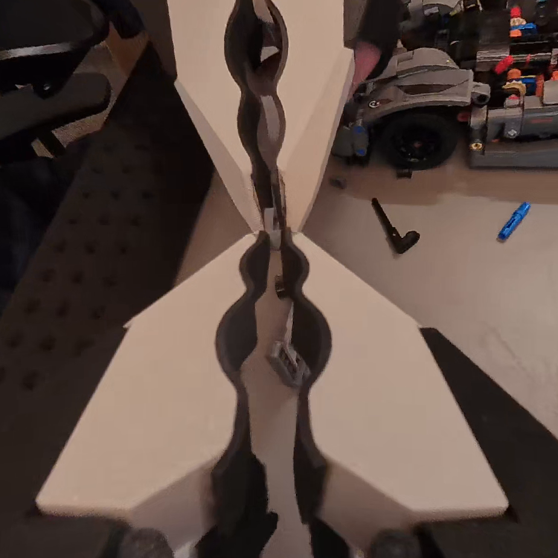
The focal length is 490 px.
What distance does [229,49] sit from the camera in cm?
16.3

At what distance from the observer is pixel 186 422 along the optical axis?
0.244 feet

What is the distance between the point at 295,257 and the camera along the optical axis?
120mm

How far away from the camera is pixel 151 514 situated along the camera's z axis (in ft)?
0.21

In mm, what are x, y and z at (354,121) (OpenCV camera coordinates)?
(43, -92, 285)

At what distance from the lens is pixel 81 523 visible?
6.1 cm

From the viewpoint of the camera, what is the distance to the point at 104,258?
0.29 metres

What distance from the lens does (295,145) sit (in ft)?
0.51

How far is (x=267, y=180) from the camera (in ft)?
0.53

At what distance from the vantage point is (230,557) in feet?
0.68
